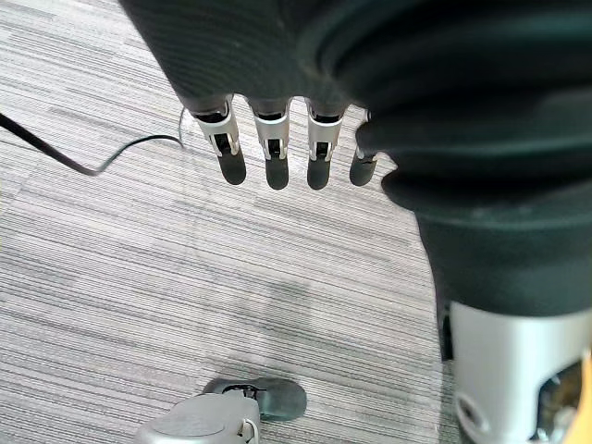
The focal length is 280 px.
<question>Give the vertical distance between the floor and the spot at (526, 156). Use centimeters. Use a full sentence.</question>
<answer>The spot at (526, 156) is 55.0 centimeters above the floor.</answer>
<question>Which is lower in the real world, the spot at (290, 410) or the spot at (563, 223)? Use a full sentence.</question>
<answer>Of the spot at (290, 410) and the spot at (563, 223), the spot at (290, 410) is lower.</answer>
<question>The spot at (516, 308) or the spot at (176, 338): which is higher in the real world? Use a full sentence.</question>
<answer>Of the spot at (516, 308) and the spot at (176, 338), the spot at (516, 308) is higher.</answer>
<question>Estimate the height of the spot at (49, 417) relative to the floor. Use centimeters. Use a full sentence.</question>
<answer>Relative to the floor, the height of the spot at (49, 417) is 0.0 centimeters.</answer>
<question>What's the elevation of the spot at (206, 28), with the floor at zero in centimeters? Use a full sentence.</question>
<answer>Measured up from the floor, the spot at (206, 28) is at 53.3 centimeters.</answer>
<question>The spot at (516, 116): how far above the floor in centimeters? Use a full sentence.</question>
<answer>Measured up from the floor, the spot at (516, 116) is at 55.3 centimeters.</answer>
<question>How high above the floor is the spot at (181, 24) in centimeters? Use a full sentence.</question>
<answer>Relative to the floor, the height of the spot at (181, 24) is 53.3 centimeters.</answer>
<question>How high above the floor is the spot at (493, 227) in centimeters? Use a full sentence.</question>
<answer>The spot at (493, 227) is 54.4 centimeters above the floor.</answer>
